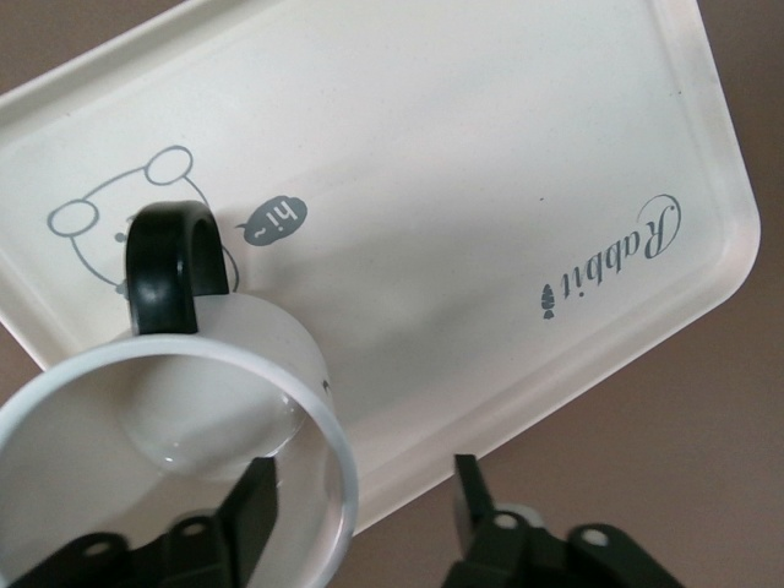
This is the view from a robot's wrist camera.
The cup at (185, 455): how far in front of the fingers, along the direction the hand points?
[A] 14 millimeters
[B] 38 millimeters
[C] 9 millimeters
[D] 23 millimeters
B
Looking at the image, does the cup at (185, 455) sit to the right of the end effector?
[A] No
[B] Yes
A
